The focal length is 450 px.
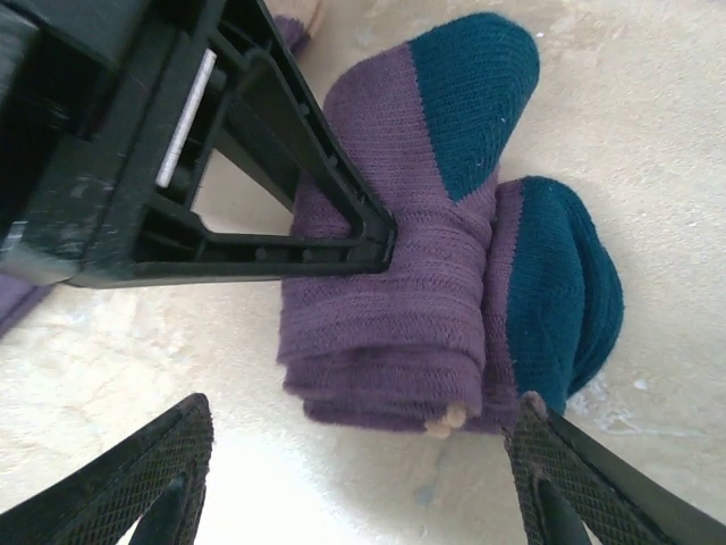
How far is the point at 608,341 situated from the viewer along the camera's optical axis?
0.446 feet

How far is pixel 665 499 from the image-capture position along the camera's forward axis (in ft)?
0.198

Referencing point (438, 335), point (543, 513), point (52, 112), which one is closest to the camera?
point (52, 112)

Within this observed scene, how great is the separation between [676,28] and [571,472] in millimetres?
172

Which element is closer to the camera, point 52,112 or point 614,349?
point 52,112

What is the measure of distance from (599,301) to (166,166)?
0.123 m

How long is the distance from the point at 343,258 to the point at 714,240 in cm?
12.1

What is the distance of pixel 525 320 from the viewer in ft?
0.425

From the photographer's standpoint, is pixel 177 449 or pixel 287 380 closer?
pixel 177 449

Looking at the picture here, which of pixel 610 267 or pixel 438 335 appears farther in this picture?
pixel 610 267

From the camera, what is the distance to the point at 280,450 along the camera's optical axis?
152 mm

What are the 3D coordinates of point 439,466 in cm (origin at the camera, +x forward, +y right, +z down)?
(14.2, 2.5, 6.3)

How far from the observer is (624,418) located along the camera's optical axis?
0.135 m

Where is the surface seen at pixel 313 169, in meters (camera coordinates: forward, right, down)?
(0.115, -0.012, -0.026)

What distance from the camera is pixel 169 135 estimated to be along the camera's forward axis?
0.244 ft

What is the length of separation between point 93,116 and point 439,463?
0.131m

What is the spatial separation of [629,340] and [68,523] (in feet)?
0.488

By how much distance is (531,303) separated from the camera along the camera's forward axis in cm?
13.0

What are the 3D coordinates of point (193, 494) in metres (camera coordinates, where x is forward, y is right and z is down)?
(0.086, -0.033, 0.044)

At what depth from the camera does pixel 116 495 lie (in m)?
0.062

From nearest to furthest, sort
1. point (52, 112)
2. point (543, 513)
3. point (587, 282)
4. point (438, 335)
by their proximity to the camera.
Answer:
point (52, 112), point (543, 513), point (438, 335), point (587, 282)

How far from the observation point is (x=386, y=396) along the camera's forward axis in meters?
0.112

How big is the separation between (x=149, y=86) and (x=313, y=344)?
0.072m
